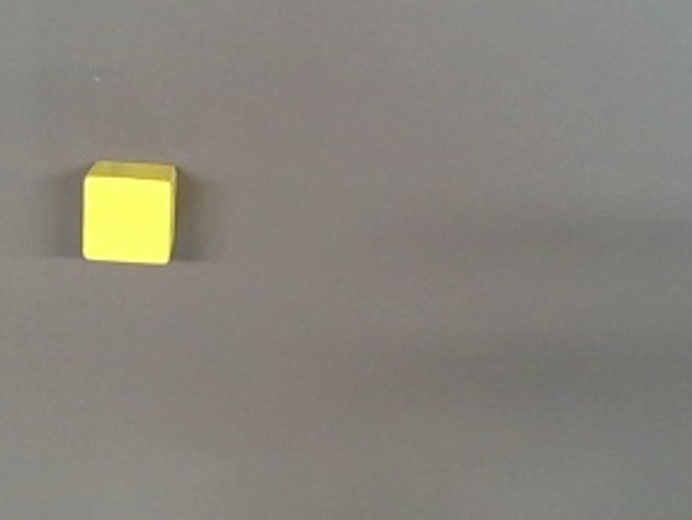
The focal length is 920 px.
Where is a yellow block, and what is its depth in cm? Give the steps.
Position in the image: (126, 216)
Opposite edges: (81, 213), (175, 213)
Apparent size = 175 - 81 = 94 px
Real size ≈ 5.3 cm
Distance from the camera = focal length * real size / apparent size = 920 * 5.3 / 94 = 51.9 cm
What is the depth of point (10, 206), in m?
0.568
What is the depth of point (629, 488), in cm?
63.4
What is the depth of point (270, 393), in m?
0.607
